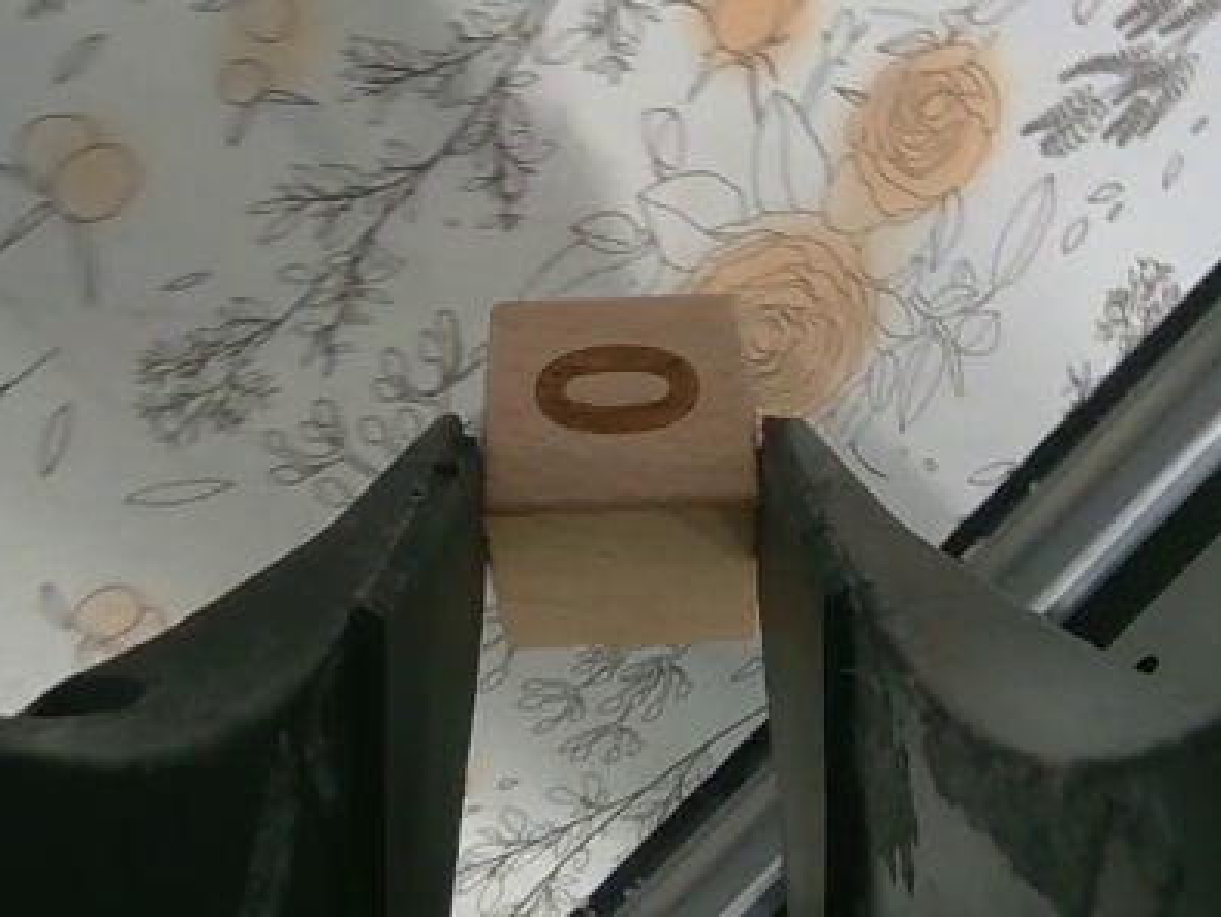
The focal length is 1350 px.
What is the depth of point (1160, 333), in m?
0.252
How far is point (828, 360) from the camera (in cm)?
22.4
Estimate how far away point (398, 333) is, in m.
0.192
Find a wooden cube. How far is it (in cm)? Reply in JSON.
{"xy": [621, 481], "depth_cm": 14.0}
